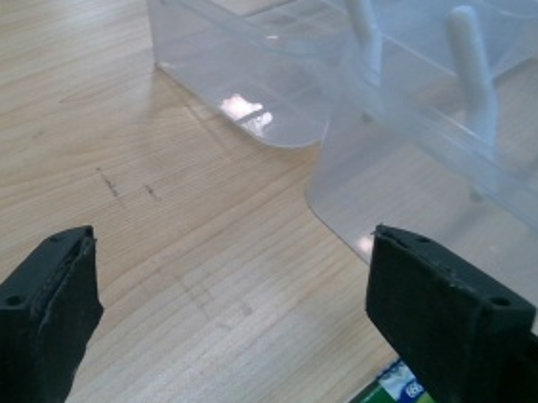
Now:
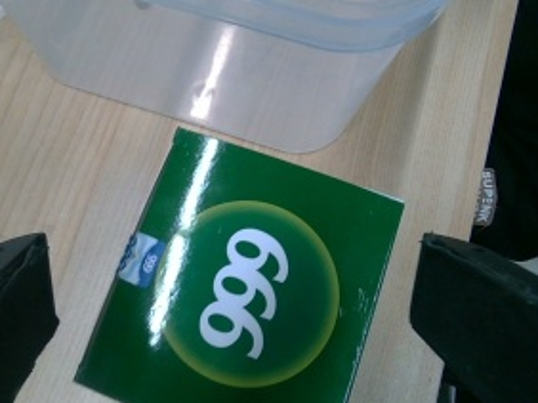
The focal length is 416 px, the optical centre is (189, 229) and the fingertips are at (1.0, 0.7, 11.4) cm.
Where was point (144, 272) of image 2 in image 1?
[406, 394]
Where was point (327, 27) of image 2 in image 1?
out of view
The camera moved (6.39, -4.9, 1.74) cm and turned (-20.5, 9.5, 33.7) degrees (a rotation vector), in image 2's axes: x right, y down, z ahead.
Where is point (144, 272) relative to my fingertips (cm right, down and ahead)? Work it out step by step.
Same point in image 1: (406, 394)
Lens distortion: small
Without the rotation = (406, 394) rotated by (20.5, -9.5, -33.7) degrees = (332, 126)
Shift in x = 332 - 144 = 188 px
Pixels from centre = 332 - 189 = 143 px
Depth = (focal length * move right - pixels from centre * move ahead) / shift = (416 * 6.39 - 143 * 1.74) / 188 = (2658.24 - 248.82) / 188 = 2409.42 / 188 = 12.8 cm
Right of the camera = (x - centre x) * depth / focal length = (144 - 189) * 12.8 / 416 = -1.4 cm
Down from the camera = (y - centre y) * depth / focal length = (272 - 229) * 12.8 / 416 = 1.3 cm
From the fingertips = (right, down, depth) - fingertips = (-1.4, 1.3, 12.8) - (1.0, 0.7, 11.4) = (-2.4, 0.6, 1.4) cm
Between the fingers? maybe
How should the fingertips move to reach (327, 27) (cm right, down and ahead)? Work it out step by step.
Same point in image 1: out of view, so can't triangulate
Depth by eye: about 11.9 cm
Right of the camera = (x - centre x) * depth / focal length = (327 - 189) * 11.9 / 416 = 3.9 cm
Down from the camera = (y - centre y) * depth / focal length = (27 - 229) * 11.9 / 416 = -5.8 cm
From the fingertips = (right, down, depth) - fingertips = (3.9, -5.8, 11.9) - (1.0, 0.7, 11.4) = (2.9, -6.5, 0.5) cm
Between the fingers? no
